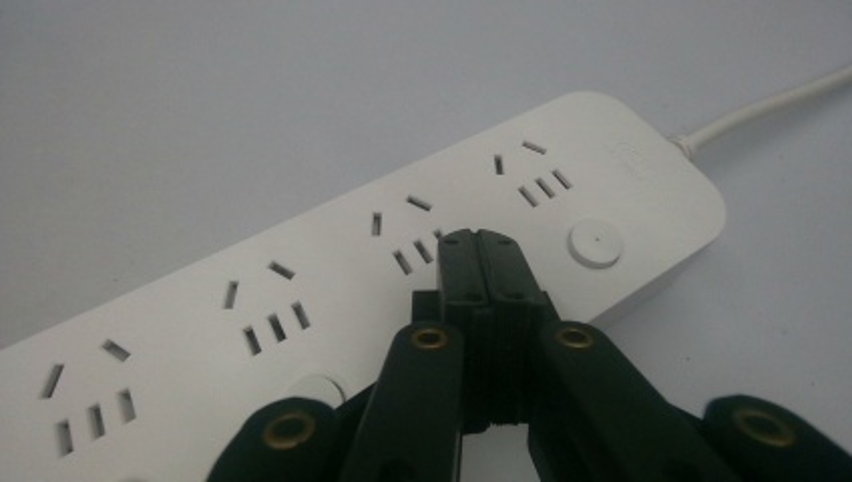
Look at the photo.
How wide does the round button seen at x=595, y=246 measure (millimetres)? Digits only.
14
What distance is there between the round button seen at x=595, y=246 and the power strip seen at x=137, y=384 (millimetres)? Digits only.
119
